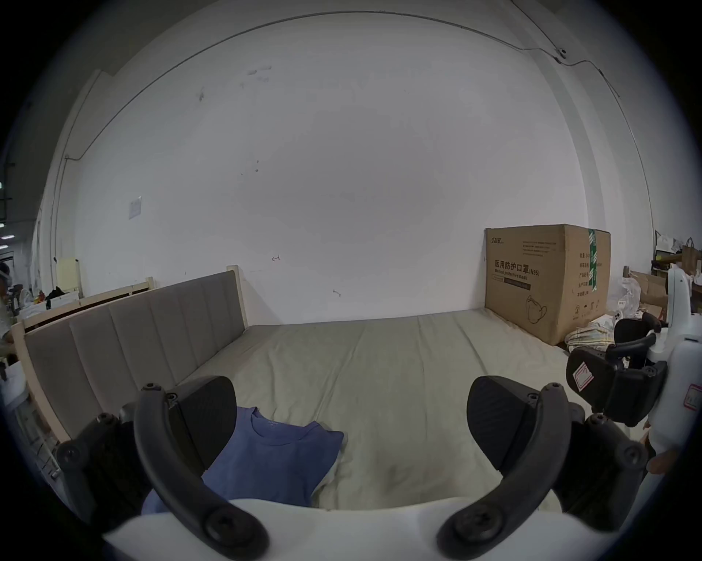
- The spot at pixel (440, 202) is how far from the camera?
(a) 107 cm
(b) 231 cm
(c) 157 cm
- (a)
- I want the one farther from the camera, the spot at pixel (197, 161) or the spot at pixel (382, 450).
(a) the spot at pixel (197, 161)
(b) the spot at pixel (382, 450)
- (a)
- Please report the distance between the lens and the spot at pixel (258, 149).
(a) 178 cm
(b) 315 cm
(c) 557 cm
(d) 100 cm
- (d)
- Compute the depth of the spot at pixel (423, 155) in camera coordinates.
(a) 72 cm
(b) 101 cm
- (b)
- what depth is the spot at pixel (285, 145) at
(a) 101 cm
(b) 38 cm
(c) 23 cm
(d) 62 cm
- (a)
